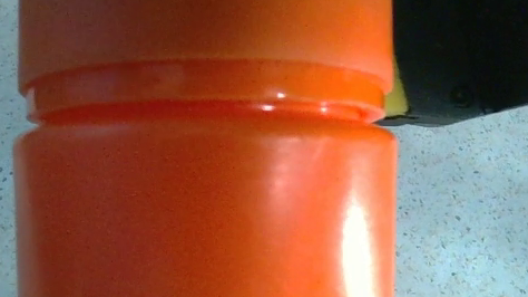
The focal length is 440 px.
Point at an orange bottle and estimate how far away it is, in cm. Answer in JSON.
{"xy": [206, 169], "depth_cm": 4.6}
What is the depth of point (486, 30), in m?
0.102
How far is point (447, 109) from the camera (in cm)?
11.1
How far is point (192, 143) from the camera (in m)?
0.046
